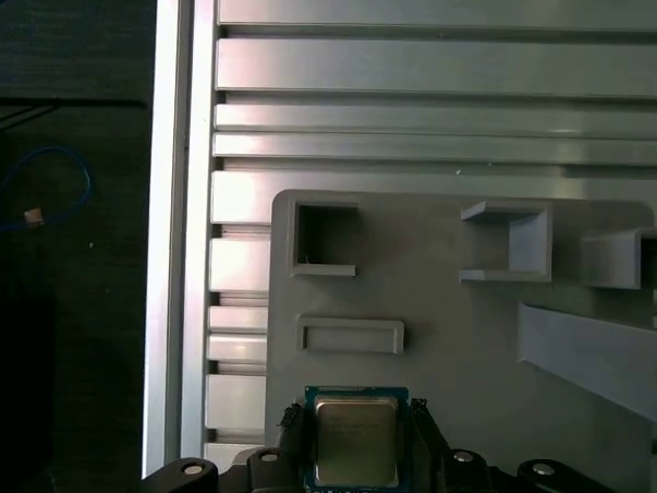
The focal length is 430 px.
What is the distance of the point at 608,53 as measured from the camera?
25.3 cm

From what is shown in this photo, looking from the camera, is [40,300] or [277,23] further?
[40,300]

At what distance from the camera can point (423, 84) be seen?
255 mm

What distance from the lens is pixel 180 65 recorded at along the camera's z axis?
26.2 cm

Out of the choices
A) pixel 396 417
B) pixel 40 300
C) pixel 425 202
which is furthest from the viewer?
pixel 40 300

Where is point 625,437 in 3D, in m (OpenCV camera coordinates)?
(0.168, 0.108, 0.237)

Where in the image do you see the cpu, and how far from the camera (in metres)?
(355, 441), 0.147 metres

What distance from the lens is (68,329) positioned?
43.82 inches

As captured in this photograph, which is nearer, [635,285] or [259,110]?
[635,285]

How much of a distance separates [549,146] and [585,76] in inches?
1.84

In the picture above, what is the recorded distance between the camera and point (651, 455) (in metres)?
0.237

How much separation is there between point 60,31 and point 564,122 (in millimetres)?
1356

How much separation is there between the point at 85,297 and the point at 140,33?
0.714 metres

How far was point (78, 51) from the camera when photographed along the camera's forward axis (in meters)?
1.162

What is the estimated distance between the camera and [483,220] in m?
0.235

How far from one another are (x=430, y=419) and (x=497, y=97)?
0.642 feet

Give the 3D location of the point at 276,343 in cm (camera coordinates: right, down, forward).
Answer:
(-2.9, 5.5, 24.3)

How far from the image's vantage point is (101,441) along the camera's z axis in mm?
1092
